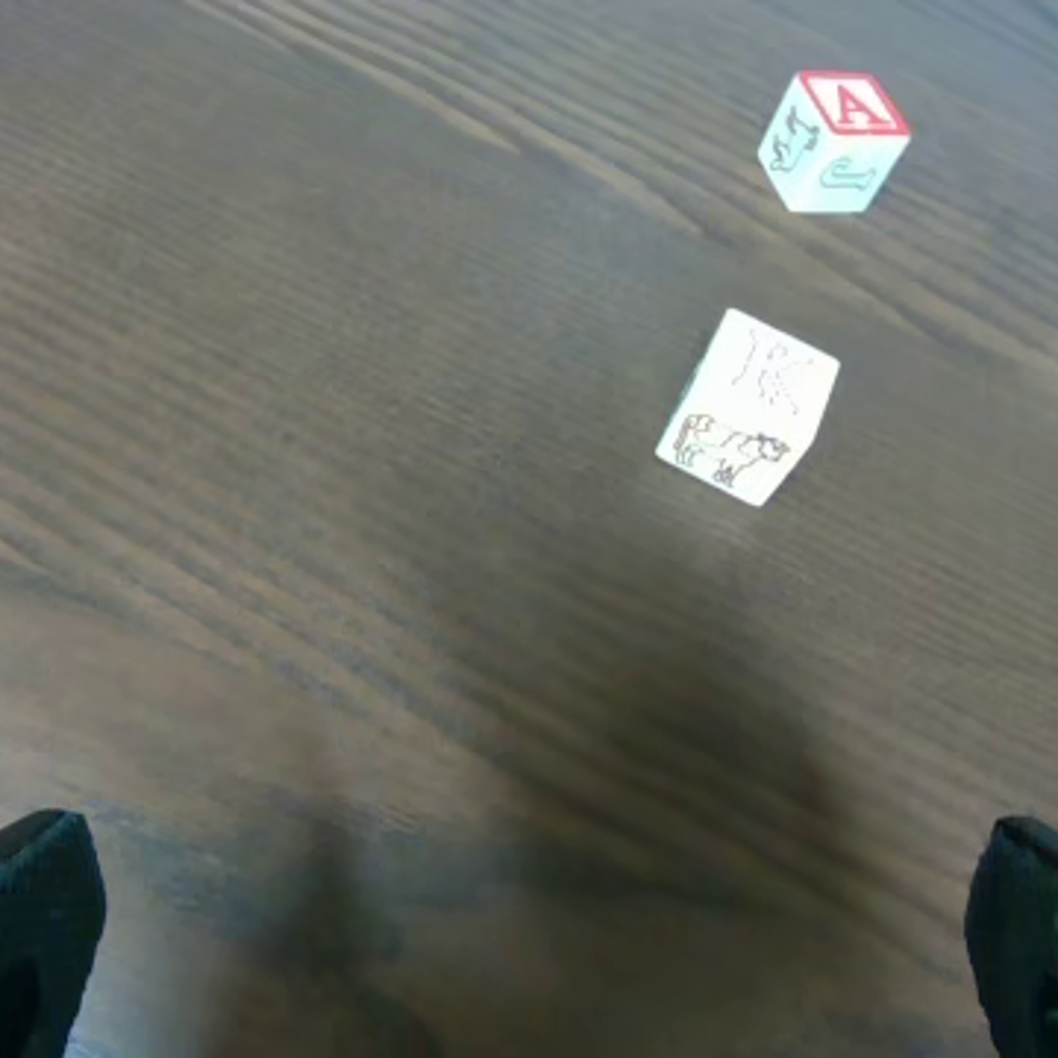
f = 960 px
Find the true width of the block located at (750, 407).
~0.031 meters
